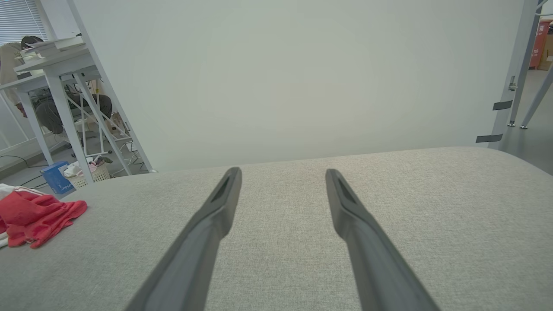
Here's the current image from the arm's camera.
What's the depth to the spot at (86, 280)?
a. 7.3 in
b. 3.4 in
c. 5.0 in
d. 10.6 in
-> d
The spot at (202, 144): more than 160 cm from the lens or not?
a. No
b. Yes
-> a
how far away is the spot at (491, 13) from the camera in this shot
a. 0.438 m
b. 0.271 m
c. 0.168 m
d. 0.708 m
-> a
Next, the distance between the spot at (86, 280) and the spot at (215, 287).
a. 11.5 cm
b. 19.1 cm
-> b
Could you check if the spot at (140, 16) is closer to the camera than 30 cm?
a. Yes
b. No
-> b
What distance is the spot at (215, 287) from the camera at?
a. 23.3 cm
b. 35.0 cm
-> a
